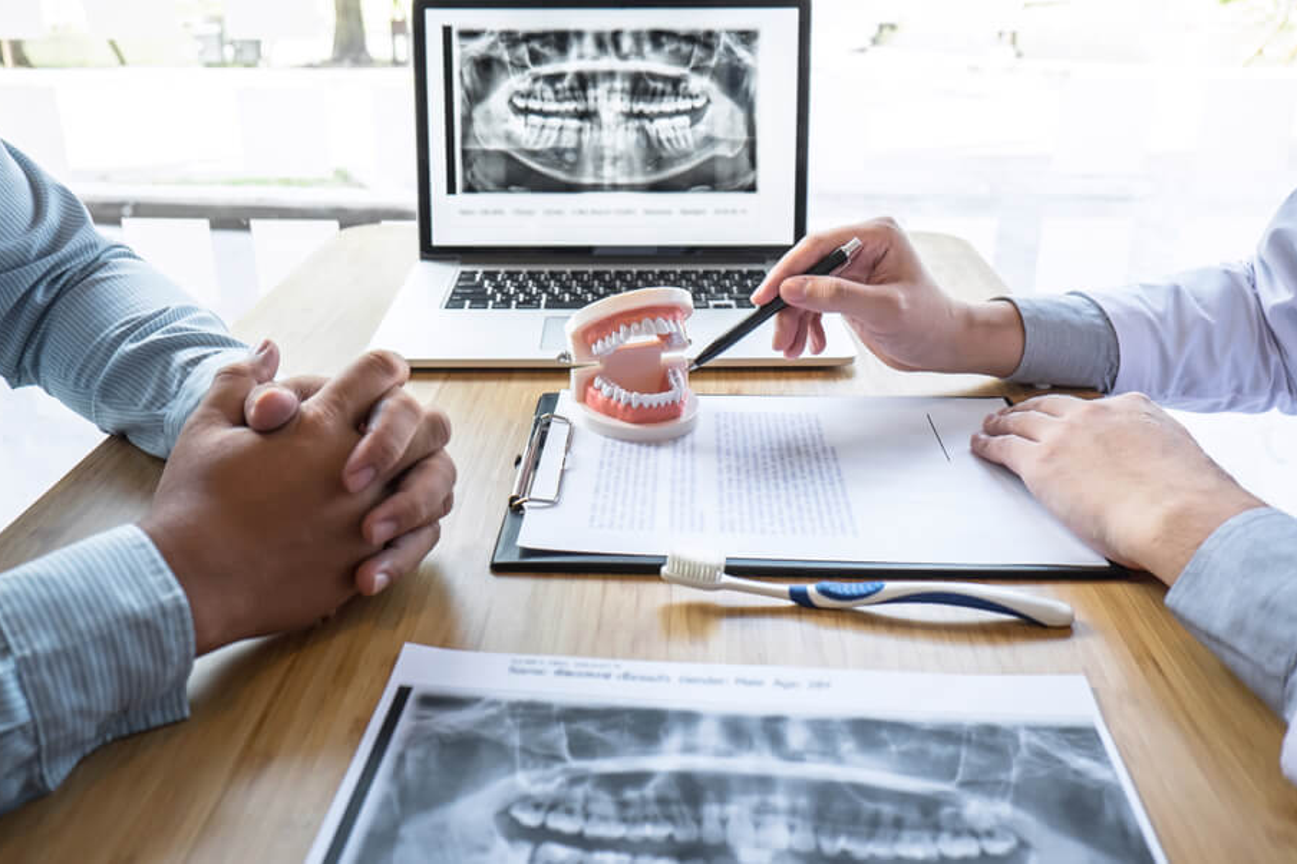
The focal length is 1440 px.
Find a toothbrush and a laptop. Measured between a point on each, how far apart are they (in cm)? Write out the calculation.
Toothbrush: pixel (874, 592), depth: about 66.4 cm
Laptop: pixel (600, 165), depth: about 108.9 cm
Gap in the image plane: about 29.1 cm
Depth gap = 108.9 - 66.4 = 42.5 cm
Distance = sqrt(gap in the image plane^2 + depth gap^2) = sqrt(29.1^2 + 42.5^2) = 51.5 cm
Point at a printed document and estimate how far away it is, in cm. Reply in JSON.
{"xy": [798, 487], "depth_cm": 76.5}
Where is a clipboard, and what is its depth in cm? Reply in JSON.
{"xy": [751, 569], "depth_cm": 69.3}
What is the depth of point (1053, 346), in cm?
88.8
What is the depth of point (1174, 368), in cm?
90.8
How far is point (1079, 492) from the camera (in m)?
0.719
